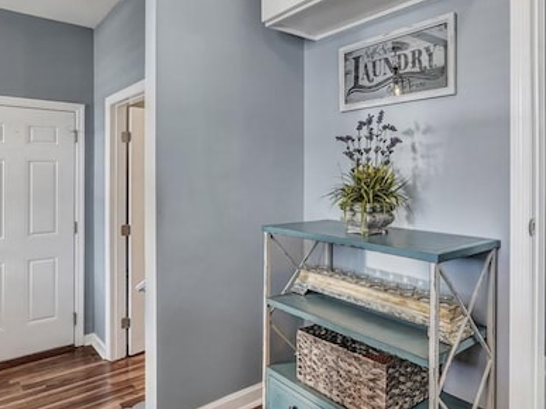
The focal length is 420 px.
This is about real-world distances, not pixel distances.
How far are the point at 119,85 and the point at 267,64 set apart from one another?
1.43 meters

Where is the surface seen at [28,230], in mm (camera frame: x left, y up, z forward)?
(1818, -179, 3593)

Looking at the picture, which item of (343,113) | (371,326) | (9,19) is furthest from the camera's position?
(9,19)

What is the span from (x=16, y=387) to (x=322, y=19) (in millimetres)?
3019

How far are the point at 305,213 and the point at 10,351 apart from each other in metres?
2.58

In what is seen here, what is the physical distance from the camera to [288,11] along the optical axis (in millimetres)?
2008

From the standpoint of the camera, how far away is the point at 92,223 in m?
3.79

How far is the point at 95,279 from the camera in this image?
12.3 ft

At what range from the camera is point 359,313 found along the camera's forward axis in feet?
6.05

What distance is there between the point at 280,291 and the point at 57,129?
2.36 m

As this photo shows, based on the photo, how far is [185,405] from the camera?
2.24 metres

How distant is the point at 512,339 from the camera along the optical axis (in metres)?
1.48

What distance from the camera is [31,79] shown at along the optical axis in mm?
3548

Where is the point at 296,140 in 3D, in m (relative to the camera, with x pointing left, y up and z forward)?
(-0.16, 0.39, 2.49)

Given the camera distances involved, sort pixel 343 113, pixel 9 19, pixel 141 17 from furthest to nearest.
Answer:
1. pixel 9 19
2. pixel 141 17
3. pixel 343 113

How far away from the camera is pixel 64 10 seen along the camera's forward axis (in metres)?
3.43

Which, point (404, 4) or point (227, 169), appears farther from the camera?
point (227, 169)

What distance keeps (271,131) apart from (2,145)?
2237 millimetres

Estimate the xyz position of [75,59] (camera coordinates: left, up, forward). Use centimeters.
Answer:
(159, 121, 371)

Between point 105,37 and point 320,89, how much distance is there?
2.09m

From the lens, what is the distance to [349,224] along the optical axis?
1.87 metres

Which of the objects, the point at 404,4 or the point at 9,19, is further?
the point at 9,19

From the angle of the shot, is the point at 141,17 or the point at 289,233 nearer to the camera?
the point at 289,233
